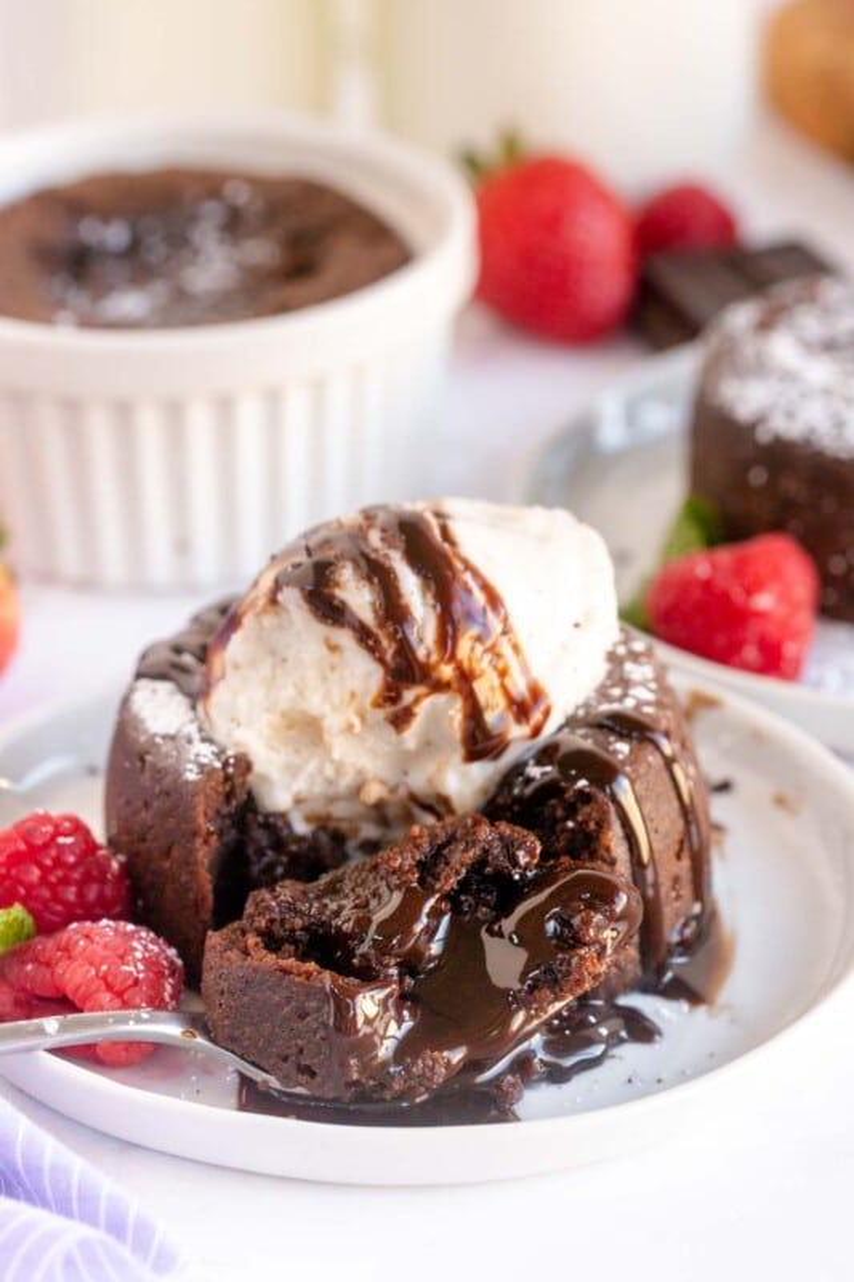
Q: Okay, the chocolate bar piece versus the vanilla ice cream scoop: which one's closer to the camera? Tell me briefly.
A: The vanilla ice cream scoop, it seems.
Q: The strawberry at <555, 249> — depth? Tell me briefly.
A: The strawberry at <555, 249> sits about 51.2 cm away.
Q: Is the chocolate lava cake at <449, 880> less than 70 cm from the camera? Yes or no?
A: Yes.
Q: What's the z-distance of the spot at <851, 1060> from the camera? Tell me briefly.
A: Roughly 32.2 cm.
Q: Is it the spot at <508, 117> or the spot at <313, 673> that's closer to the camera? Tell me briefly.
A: The spot at <313, 673>, I think.
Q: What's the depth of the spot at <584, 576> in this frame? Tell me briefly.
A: The depth is 33.0 cm.
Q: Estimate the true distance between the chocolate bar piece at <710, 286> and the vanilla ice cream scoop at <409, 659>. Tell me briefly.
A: Estimated: 21.4 cm.
